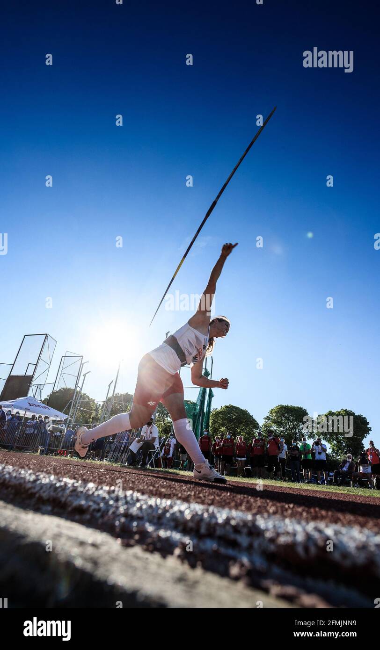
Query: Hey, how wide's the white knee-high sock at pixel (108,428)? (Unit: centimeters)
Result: 10.0 centimeters.
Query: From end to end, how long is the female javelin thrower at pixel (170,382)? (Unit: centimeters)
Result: 174.3 centimeters.
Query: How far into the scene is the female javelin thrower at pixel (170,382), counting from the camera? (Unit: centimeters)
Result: 253.6 centimeters.
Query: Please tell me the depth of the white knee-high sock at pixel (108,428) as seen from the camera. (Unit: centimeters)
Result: 260.6 centimeters.
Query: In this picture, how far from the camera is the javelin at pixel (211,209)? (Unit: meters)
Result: 3.650 meters.
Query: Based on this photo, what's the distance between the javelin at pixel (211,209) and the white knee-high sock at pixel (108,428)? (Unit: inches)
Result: 88.3 inches.
